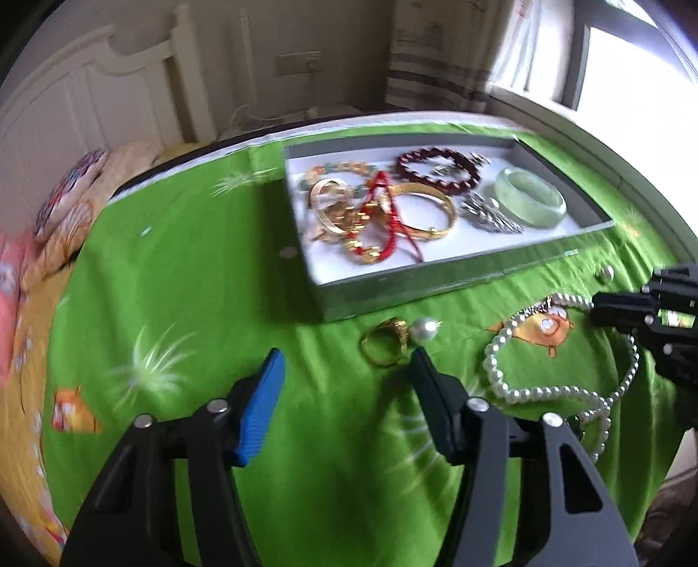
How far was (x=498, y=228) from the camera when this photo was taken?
0.603ft

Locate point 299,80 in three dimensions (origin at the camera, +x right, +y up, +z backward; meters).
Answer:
(-0.177, 0.759, -0.759)

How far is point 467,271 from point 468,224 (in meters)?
0.07

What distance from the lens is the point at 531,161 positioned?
248mm

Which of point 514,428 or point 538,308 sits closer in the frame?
point 514,428

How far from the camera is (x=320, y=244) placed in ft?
0.56

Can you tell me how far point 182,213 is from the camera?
214mm

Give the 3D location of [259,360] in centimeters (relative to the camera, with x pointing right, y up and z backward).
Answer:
(-4.5, -3.7, -12.8)

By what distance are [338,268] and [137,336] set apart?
0.464ft

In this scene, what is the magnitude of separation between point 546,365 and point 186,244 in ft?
0.87

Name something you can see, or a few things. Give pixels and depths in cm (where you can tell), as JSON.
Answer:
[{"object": "pearl earring", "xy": [424, 328], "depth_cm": 12.7}, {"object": "gold ring", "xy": [384, 345]}]

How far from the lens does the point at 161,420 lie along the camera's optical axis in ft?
0.34

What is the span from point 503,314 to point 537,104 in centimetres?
57.6

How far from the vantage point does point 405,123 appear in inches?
13.33

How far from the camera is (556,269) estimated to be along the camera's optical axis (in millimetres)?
162

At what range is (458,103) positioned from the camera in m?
0.56

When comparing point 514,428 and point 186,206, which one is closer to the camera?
point 514,428

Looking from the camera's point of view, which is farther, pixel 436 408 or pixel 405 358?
pixel 405 358
